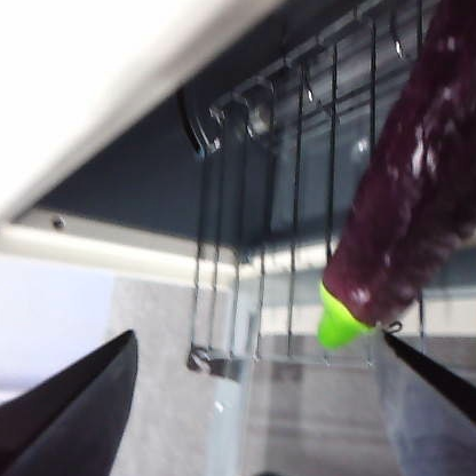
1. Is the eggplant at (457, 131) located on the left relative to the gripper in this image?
No
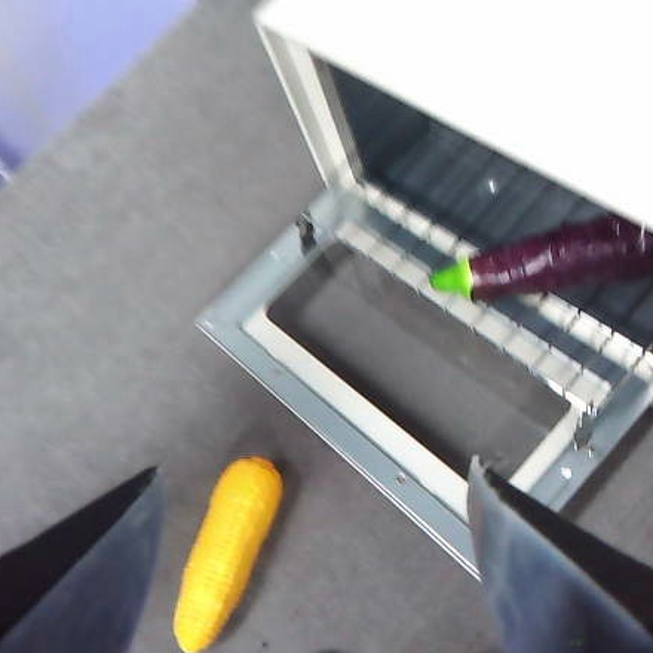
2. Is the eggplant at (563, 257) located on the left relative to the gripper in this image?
No
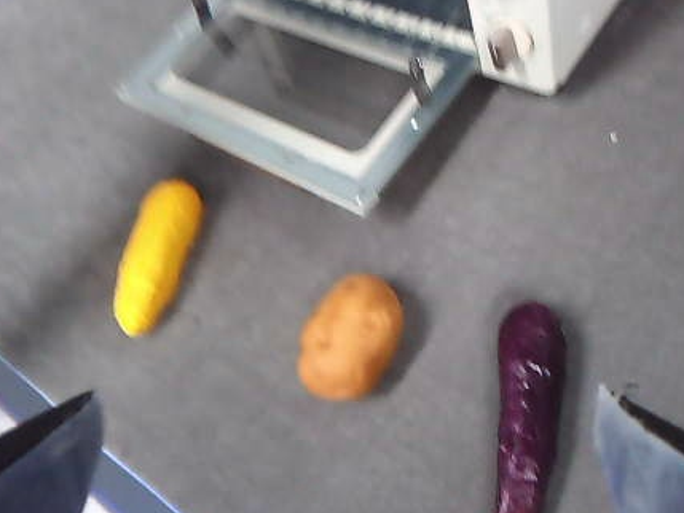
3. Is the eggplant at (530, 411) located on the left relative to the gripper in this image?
No
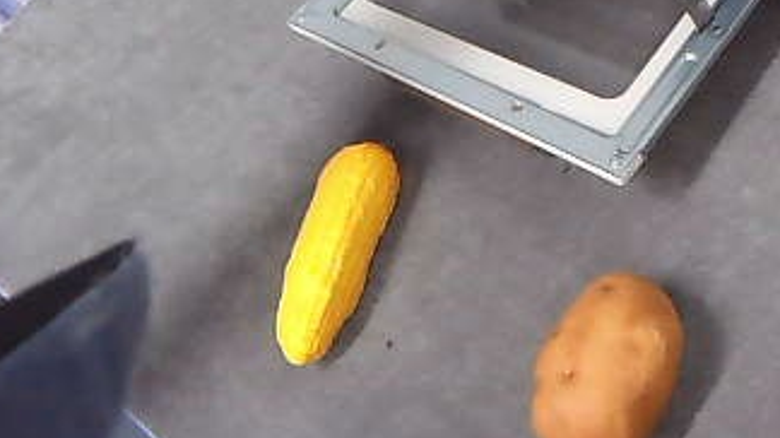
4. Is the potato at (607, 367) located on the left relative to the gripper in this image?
No
